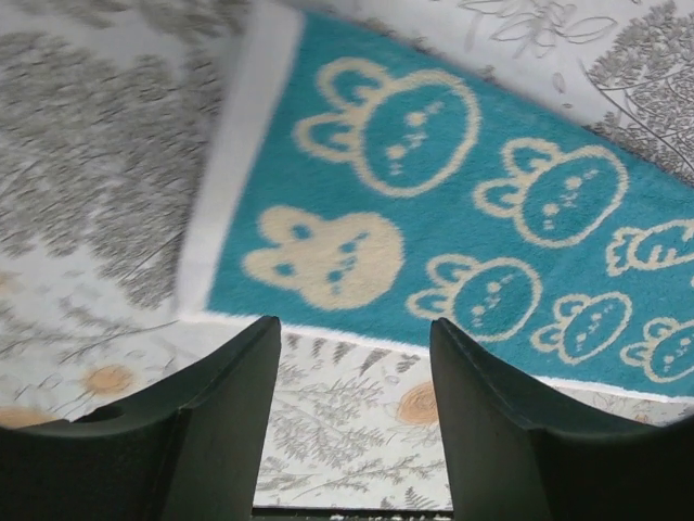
The spot at pixel x=455, y=465 appears at a camera distance of 0.11m.
Checking the spot at pixel x=605, y=52 against the spot at pixel x=348, y=417, the farther from the camera turns out to be the spot at pixel x=348, y=417.
The distance from the camera to the spot at pixel x=343, y=255 is 0.20m.
The 3D distance between the spot at pixel x=370, y=337 and the spot at pixel x=651, y=80 comes to 0.17m.
The z-distance from the camera to the spot at pixel x=370, y=337 is 0.23m.
The spot at pixel x=453, y=130 is at a depth of 0.18m.
